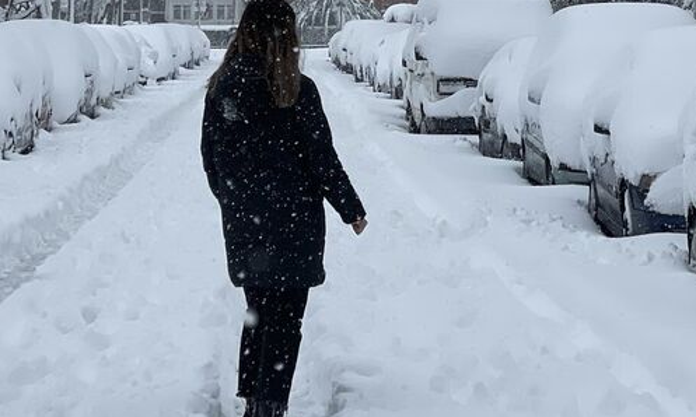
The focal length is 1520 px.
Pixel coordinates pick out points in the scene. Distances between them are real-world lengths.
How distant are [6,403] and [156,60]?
39.6m

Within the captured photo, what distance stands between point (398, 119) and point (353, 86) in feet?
57.5

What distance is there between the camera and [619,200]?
12.0m

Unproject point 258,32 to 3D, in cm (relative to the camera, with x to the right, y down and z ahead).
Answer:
(-35, -69, 599)

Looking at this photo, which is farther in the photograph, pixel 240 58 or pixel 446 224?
pixel 446 224

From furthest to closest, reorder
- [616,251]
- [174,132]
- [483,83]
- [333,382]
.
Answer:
[174,132], [483,83], [616,251], [333,382]

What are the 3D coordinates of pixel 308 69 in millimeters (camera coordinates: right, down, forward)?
(-1553, -5526, 60474)

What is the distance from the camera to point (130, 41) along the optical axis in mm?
37244

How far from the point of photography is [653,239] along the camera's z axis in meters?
11.4

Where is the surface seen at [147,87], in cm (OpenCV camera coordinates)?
(-574, -348, 4392)

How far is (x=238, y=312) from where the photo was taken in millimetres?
9028

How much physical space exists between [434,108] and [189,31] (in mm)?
40409

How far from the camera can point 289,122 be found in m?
6.10

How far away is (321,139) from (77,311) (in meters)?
3.22

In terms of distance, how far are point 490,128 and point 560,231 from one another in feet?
25.3

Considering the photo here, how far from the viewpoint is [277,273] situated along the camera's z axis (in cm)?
603

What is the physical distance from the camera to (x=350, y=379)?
7029mm

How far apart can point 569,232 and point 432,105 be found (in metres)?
11.1

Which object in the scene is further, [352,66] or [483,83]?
[352,66]

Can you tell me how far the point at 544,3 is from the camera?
78.1ft

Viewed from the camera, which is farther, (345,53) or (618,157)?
(345,53)

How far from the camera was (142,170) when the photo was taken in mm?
18308

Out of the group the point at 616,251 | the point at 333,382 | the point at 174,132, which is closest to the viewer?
the point at 333,382
